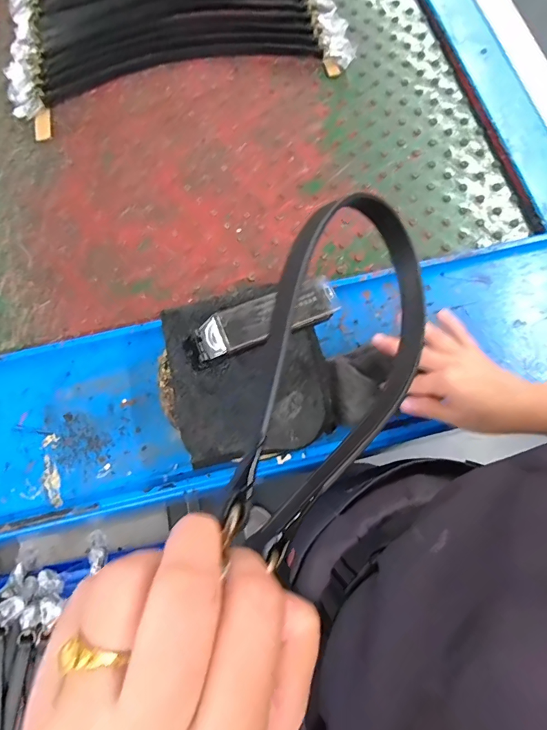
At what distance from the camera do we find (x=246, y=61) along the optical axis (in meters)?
0.670

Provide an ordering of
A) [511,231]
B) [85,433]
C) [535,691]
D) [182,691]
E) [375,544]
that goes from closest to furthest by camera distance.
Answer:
[182,691] → [535,691] → [375,544] → [85,433] → [511,231]

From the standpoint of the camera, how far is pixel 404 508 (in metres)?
0.343

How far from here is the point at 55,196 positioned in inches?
23.55

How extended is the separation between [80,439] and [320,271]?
0.363 meters

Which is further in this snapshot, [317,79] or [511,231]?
[317,79]

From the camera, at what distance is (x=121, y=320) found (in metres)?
0.528

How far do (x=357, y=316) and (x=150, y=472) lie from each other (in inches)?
12.01

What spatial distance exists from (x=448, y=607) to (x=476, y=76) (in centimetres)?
76.4

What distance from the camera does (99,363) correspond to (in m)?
0.494

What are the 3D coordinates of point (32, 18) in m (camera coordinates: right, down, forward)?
(-0.404, -0.579, 0.682)

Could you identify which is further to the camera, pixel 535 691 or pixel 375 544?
pixel 375 544

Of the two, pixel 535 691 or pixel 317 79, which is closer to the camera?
pixel 535 691

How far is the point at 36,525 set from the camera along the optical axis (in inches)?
16.85

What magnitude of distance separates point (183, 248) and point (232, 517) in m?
0.491

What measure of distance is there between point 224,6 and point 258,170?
1.168 ft

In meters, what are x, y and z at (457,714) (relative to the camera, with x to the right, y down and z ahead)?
(0.070, 0.133, 0.155)

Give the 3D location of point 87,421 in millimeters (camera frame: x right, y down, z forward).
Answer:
(-216, 65, 473)

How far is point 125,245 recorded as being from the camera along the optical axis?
1.847 feet

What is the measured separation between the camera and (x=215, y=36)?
0.692 metres

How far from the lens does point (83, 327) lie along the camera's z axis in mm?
529

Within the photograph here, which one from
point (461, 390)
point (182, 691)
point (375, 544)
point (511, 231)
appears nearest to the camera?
point (182, 691)

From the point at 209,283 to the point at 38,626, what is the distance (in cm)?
51.6
